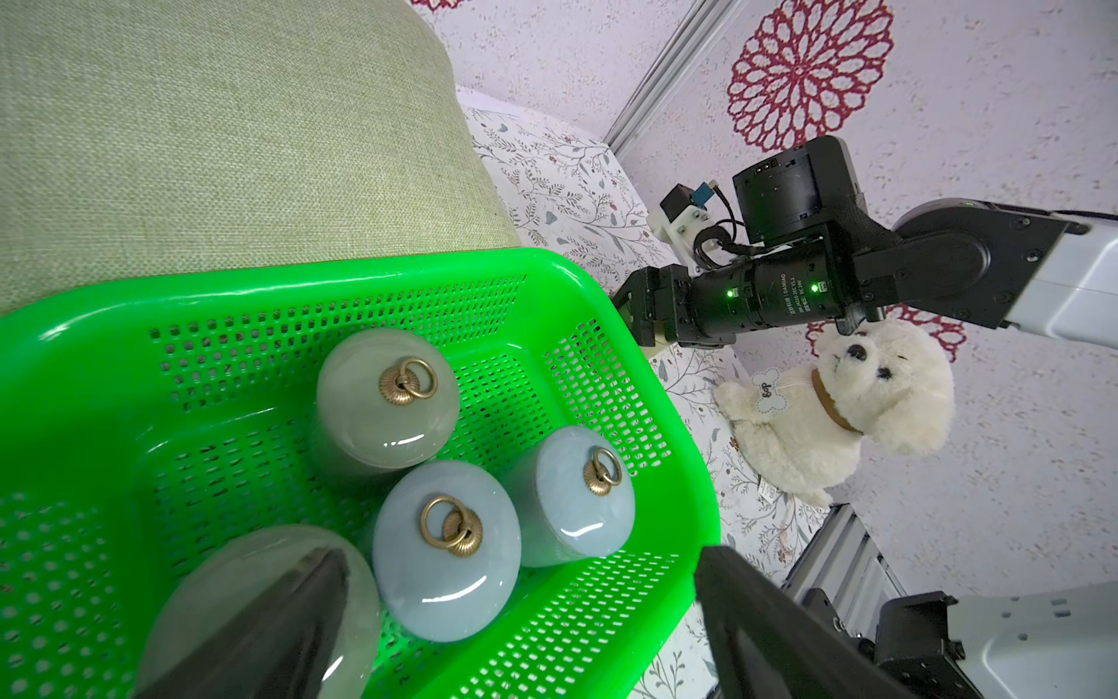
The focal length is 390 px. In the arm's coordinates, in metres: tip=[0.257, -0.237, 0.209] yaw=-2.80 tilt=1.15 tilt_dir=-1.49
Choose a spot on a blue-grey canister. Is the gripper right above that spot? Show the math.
Blue-grey canister: pixel (447, 587)
Spot straight below the gripper: (405, 598)
Gap right in the picture ~ 0.017 m
Gap up in the picture ~ 0.003 m
Picture right, in the arm's axes = (cos(yaw), sin(yaw)) = (cos(-2.80), sin(-2.80)) = (-0.942, -0.335)
Picture up, in the arm's axes = (-sin(yaw), cos(yaw)) = (0.335, -0.942)
Move = gap right * picture right + gap up * picture up = 0.017 * (-0.942, -0.335) + 0.003 * (0.335, -0.942) = (-0.015, -0.009) m
Goal = tip + move = (0.257, -0.237) + (-0.015, -0.009) = (0.242, -0.246) m
Distance to move = sqrt((-0.015)**2 + (-0.009)**2) = 0.017 m
Lined up (within 0.02 m)? 0.017 < 0.02, so yes
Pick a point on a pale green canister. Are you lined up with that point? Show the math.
Pale green canister: pixel (200, 581)
Spot straight below the gripper: (405, 598)
Gap right in the picture ~ -0.076 m
Gap up in the picture ~ 0.002 m
Picture right, in the arm's axes = (cos(yaw), sin(yaw)) = (cos(-2.80), sin(-2.80)) = (-0.942, -0.335)
Picture up, in the arm's axes = (-sin(yaw), cos(yaw)) = (0.335, -0.942)
Move = gap right * picture right + gap up * picture up = -0.076 * (-0.942, -0.335) + 0.002 * (0.335, -0.942) = (0.072, 0.024) m
Goal = tip + move = (0.257, -0.237) + (0.072, 0.024) = (0.329, -0.213) m
Distance to move = sqrt(0.072**2 + 0.024**2) = 0.076 m
Lined up (within 0.02 m)? 0.076 >= 0.02, so no
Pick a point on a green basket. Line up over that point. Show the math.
Green basket: pixel (363, 269)
Spot straight below the gripper: (405, 598)
Gap right in the picture ~ -0.056 m
Gap up in the picture ~ 0.156 m
Picture right, in the arm's axes = (cos(yaw), sin(yaw)) = (cos(-2.80), sin(-2.80)) = (-0.942, -0.335)
Picture up, in the arm's axes = (-sin(yaw), cos(yaw)) = (0.335, -0.942)
Move = gap right * picture right + gap up * picture up = -0.056 * (-0.942, -0.335) + 0.156 * (0.335, -0.942) = (0.105, -0.128) m
Goal = tip + move = (0.257, -0.237) + (0.105, -0.128) = (0.362, -0.365) m
Distance to move = sqrt(0.105**2 + (-0.128)**2) = 0.166 m
Lined up before moving (within 0.02 m)? 0.166 >= 0.02, so no
